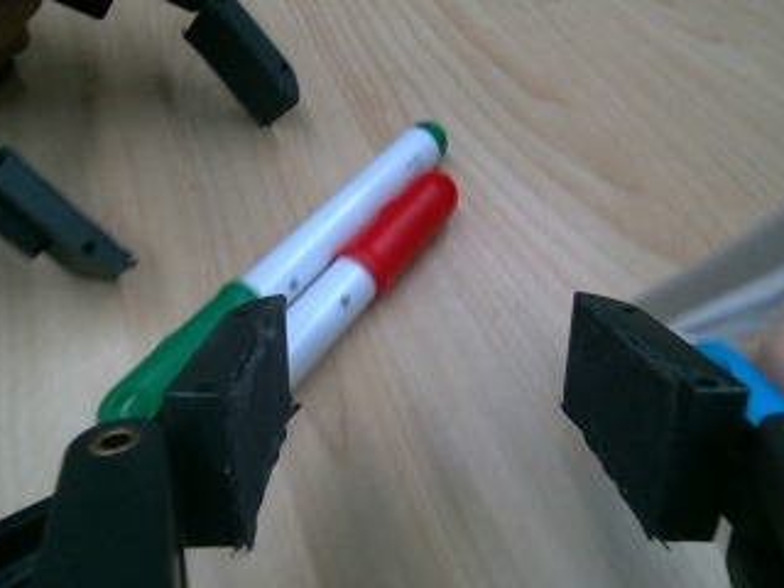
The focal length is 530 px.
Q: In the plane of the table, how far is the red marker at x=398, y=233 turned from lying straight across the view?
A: 55 degrees.
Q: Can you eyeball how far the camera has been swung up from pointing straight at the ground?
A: 34 degrees.
